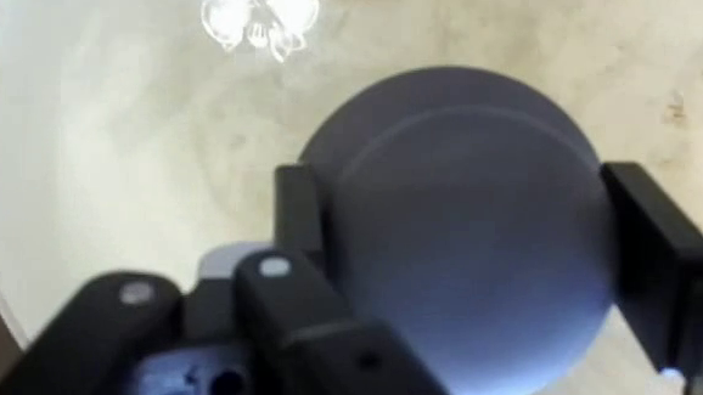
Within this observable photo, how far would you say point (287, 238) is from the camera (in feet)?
0.457

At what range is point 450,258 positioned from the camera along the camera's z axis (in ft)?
0.499

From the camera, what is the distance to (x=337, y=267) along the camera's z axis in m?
0.152

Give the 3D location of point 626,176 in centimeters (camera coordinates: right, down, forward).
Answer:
(4.9, -0.4, 16.2)

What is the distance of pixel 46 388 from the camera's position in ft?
0.325

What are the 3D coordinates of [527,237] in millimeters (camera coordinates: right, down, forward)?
(29, 7, 153)

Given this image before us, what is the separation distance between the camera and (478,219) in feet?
0.502

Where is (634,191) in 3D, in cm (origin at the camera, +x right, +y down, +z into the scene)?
(4.8, -0.1, 15.7)

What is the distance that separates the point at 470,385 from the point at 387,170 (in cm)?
3.8

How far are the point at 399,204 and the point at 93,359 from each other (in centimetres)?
6.4

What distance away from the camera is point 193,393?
0.117m

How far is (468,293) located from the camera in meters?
0.152

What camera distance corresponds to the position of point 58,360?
104mm

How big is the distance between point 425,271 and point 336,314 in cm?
4.0

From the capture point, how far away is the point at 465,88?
0.525ft
